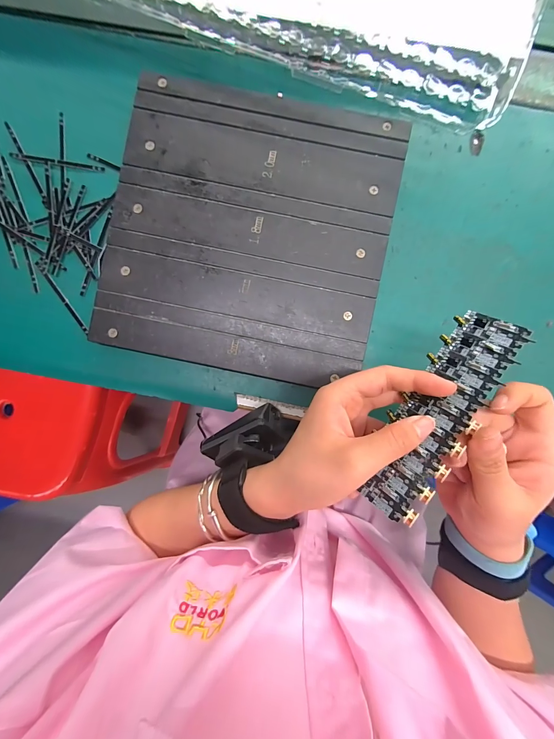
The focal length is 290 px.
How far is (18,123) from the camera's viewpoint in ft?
0.833

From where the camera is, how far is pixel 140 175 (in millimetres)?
238

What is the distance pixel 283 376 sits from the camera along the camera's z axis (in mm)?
238

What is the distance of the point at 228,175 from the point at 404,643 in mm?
360

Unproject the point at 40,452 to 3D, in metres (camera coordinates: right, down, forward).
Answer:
(-0.418, 0.146, 0.508)

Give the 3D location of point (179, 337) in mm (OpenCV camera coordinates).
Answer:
(-81, -27, 239)

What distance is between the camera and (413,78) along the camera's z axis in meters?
0.214

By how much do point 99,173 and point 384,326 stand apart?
285 mm

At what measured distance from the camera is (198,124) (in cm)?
23.7

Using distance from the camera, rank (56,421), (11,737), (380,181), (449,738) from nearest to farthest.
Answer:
(11,737) < (449,738) < (380,181) < (56,421)

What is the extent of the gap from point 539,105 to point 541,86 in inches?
0.60

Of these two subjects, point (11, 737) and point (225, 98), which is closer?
point (11, 737)

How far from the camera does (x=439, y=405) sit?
7.13 inches

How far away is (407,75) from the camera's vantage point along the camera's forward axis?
0.214 meters

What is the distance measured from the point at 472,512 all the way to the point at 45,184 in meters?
0.420

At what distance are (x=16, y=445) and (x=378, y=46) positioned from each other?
72.3cm

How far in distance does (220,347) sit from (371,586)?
0.214 metres

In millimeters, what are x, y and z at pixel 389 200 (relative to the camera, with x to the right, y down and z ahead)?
(93, -139, 238)

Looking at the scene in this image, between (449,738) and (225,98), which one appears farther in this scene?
(225,98)

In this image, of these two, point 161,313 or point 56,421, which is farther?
point 56,421

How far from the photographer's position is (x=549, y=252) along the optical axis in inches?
9.81

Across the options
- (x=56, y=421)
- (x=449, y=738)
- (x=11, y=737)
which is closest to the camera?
(x=11, y=737)

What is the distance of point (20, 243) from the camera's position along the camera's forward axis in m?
0.252
